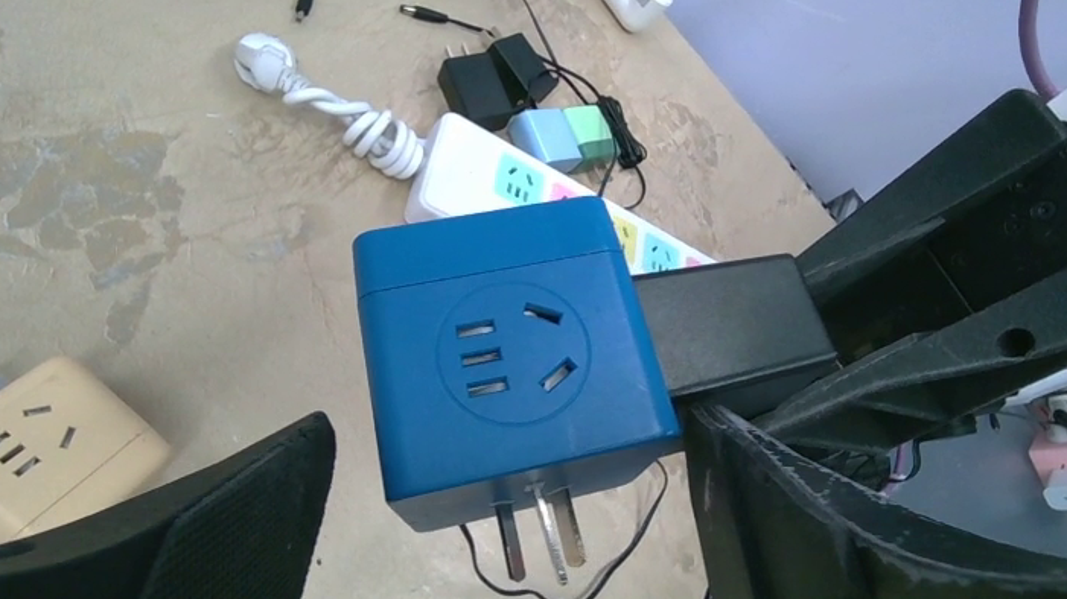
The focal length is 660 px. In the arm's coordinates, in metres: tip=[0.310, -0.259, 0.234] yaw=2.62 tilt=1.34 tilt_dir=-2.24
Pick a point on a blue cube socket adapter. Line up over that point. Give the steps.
Blue cube socket adapter: pixel (522, 411)
Where the gripper would land: (518, 416)
Offset right in the picture ~ -0.010 m
Offset up in the picture ~ -0.006 m
Picture right, in the arm's axes = (cos(yaw), sin(yaw)) = (cos(2.62), sin(2.62)) = (-0.867, 0.498)
Picture up, in the arm's axes = (-sin(yaw), cos(yaw)) = (-0.498, -0.867)
Move = offset right * picture right + offset up * picture up = -0.010 * (-0.867, 0.498) + (-0.006) * (-0.498, -0.867) = (0.012, 0.000) m
Goal = tip + move = (0.310, -0.259) + (0.012, 0.000) = (0.322, -0.259) m
Length of the move = sqrt(0.012**2 + 0.000**2) = 0.012 m
Lined up to begin with (within 0.02 m)? 0.012 < 0.02, so yes
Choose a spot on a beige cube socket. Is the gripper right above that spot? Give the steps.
Beige cube socket: pixel (47, 452)
Where the gripper would land: (518, 416)
Offset right in the picture ~ -0.101 m
Offset up in the picture ~ 0.011 m, after correcting for the viewing angle (in raw pixels, the point is below the landing spot)
Picture right, in the arm's axes = (cos(yaw), sin(yaw)) = (cos(2.62), sin(2.62)) = (-0.867, 0.498)
Picture up, in the arm's axes = (-sin(yaw), cos(yaw)) = (-0.498, -0.867)
Move = offset right * picture right + offset up * picture up = -0.101 * (-0.867, 0.498) + 0.011 * (-0.498, -0.867) = (0.082, -0.060) m
Goal = tip + move = (0.310, -0.259) + (0.082, -0.060) = (0.392, -0.319) m
Length of the move = sqrt(0.082**2 + (-0.060)**2) = 0.102 m
Lined up (within 0.02 m)? 0.102 >= 0.02, so no
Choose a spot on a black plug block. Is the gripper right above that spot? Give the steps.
Black plug block: pixel (527, 79)
Where the gripper would land: (518, 416)
Offset right in the picture ~ 0.103 m
Offset up in the picture ~ 0.319 m
Picture right, in the arm's axes = (cos(yaw), sin(yaw)) = (cos(2.62), sin(2.62)) = (-0.867, 0.498)
Picture up, in the arm's axes = (-sin(yaw), cos(yaw)) = (-0.498, -0.867)
Move = offset right * picture right + offset up * picture up = 0.103 * (-0.867, 0.498) + 0.319 * (-0.498, -0.867) = (-0.248, -0.225) m
Goal = tip + move = (0.310, -0.259) + (-0.248, -0.225) = (0.062, -0.484) m
Length of the move = sqrt((-0.248)**2 + (-0.225)**2) = 0.335 m
Lined up (within 0.02 m)? 0.335 >= 0.02, so no
